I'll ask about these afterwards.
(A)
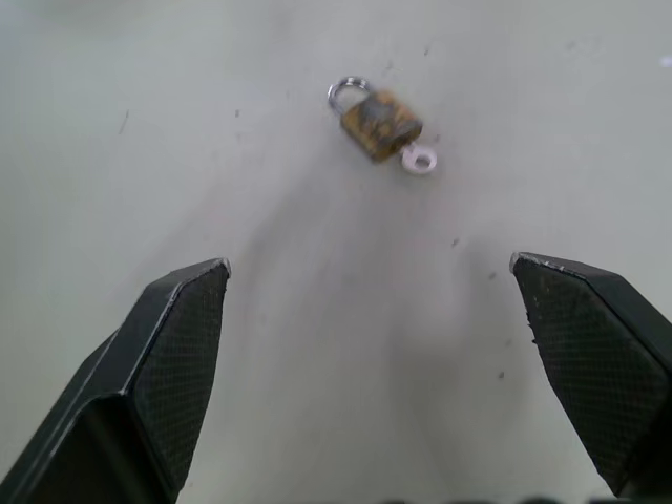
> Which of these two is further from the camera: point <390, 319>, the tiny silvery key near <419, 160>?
The tiny silvery key near <419, 160> is the more distant one.
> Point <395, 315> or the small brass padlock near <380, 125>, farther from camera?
the small brass padlock near <380, 125>
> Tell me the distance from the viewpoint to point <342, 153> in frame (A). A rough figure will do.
Looks like 154mm.
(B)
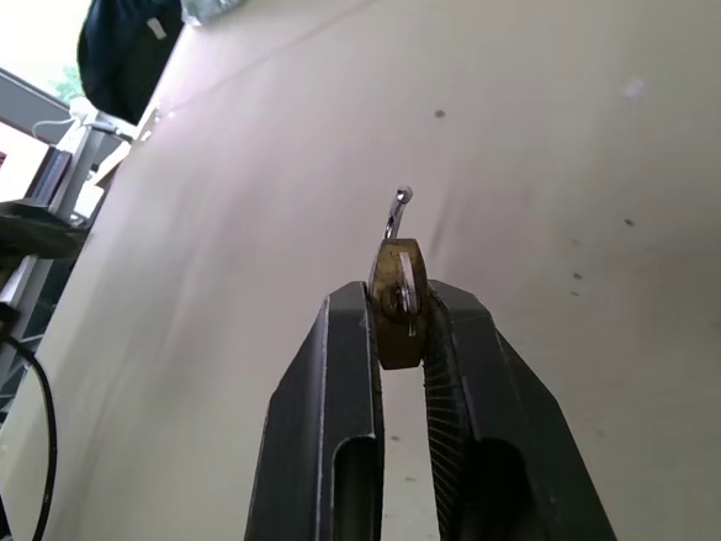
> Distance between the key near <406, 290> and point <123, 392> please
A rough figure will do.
Roughly 265mm in a straight line.
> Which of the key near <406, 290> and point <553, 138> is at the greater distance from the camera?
My answer is point <553, 138>.
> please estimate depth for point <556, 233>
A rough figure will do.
125mm from the camera.
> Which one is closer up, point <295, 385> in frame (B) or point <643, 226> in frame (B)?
Point <295, 385> in frame (B) is closer.
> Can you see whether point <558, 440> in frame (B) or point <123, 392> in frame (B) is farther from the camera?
Point <123, 392> in frame (B) sits farther back.
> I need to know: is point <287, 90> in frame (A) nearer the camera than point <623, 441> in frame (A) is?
no
